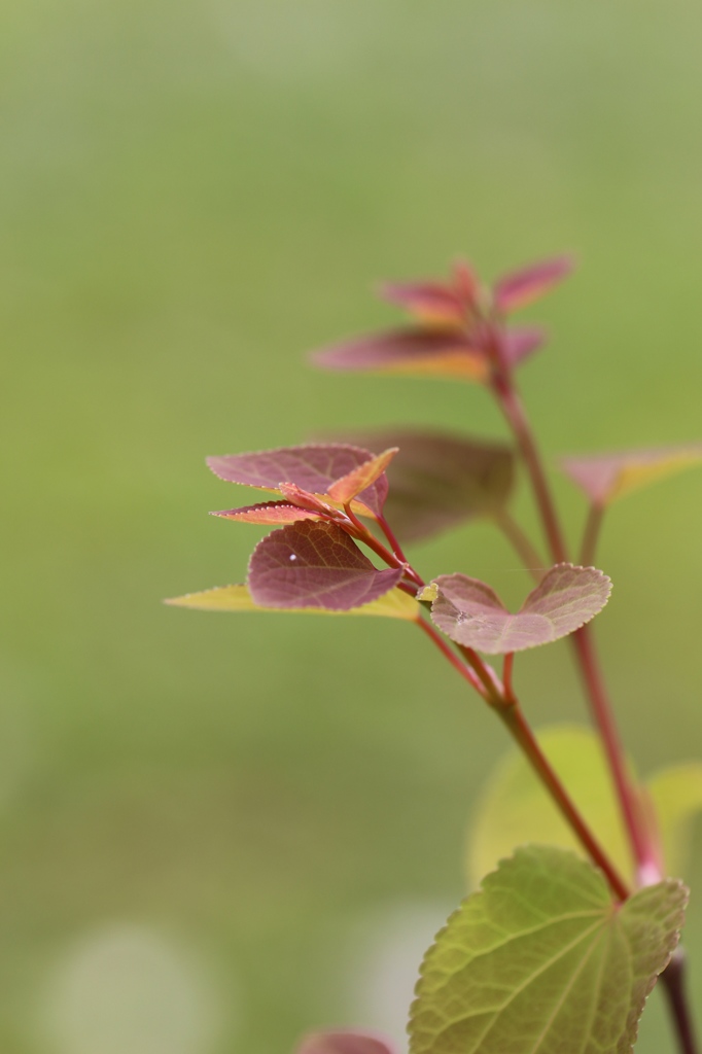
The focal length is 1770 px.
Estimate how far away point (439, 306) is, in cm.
44.5
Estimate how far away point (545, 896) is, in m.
0.311
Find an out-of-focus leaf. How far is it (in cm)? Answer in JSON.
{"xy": [248, 604], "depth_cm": 30.2}
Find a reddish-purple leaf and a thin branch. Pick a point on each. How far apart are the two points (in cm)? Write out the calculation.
Reddish-purple leaf: pixel (441, 480), depth ≈ 41.0 cm
Thin branch: pixel (561, 796), depth ≈ 31.2 cm
Offset across the image ≈ 6.1 cm
Depth offset = 41.0 − 31.2 = 9.8 cm
Total distance = √(offset across the image² + depth offset²) = √(6.1² + 9.8²) = 11.5 cm
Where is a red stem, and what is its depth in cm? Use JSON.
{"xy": [613, 752], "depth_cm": 36.2}
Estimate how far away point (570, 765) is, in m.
0.420
